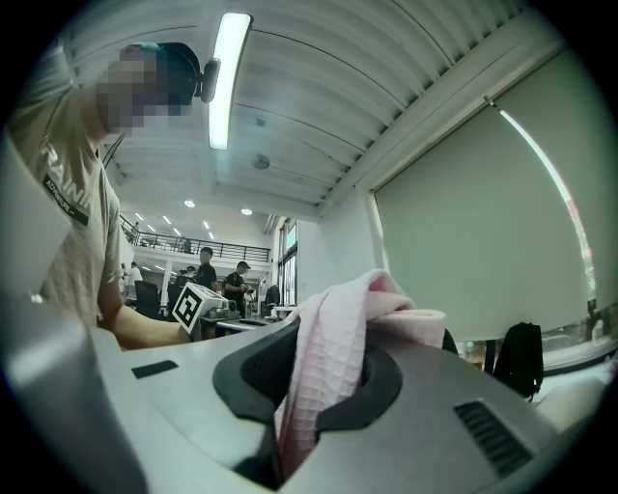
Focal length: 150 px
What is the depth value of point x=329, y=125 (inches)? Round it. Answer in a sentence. Seen from the camera, point x=329, y=125 lies at a depth of 51 in.
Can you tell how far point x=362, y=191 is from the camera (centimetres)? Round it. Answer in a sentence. The depth of point x=362, y=191 is 180 cm.
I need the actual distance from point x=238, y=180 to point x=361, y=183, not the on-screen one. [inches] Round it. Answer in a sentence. Point x=238, y=180 and point x=361, y=183 sit about 72 in from each other.
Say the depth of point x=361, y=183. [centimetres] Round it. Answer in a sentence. Point x=361, y=183 appears at a camera distance of 182 cm.
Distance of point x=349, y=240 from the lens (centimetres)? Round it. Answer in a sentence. Point x=349, y=240 has a depth from the camera of 193 cm.
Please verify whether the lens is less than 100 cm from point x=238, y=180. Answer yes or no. no
